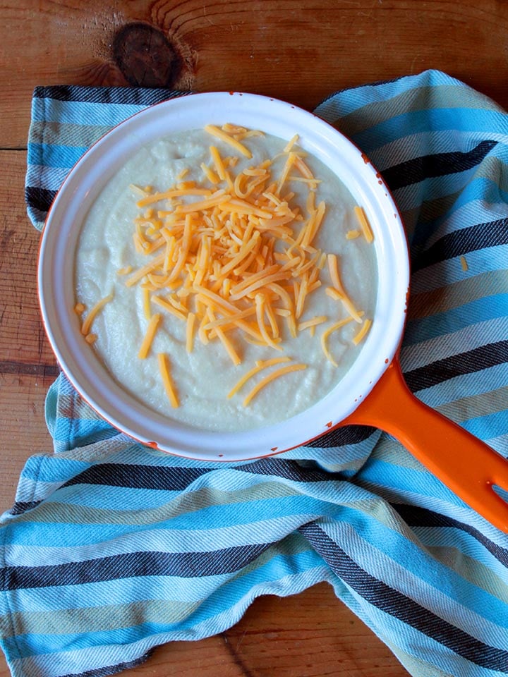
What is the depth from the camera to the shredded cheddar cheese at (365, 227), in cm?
34.0
